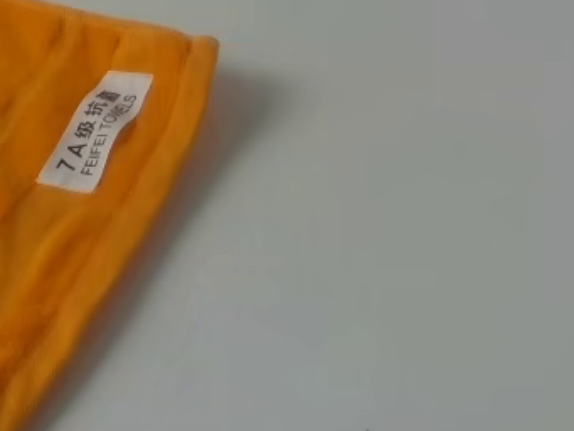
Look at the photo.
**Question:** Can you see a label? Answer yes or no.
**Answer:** Yes.

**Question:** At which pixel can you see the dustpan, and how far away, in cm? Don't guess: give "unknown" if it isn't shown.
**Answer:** unknown

